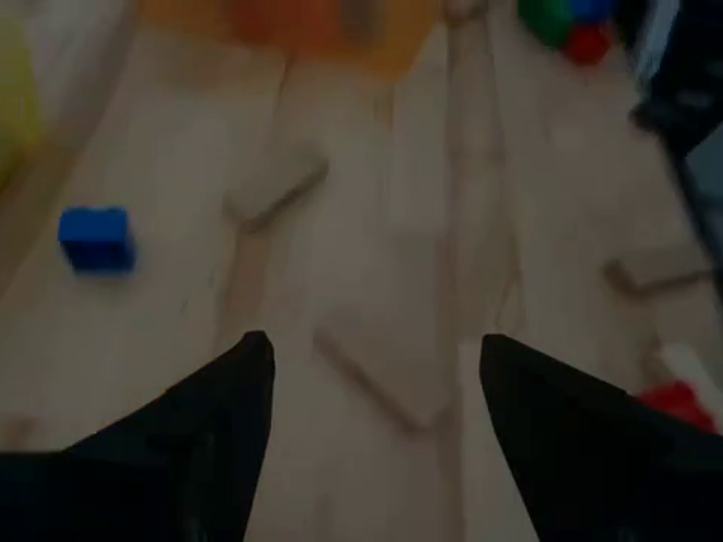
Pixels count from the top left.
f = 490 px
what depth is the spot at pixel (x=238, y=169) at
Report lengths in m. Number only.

0.327

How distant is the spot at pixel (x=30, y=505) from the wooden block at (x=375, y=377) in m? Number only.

0.226

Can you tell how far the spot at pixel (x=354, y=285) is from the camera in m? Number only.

0.297

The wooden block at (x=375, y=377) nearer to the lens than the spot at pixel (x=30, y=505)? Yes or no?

no

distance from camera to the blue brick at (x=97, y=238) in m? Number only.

0.241

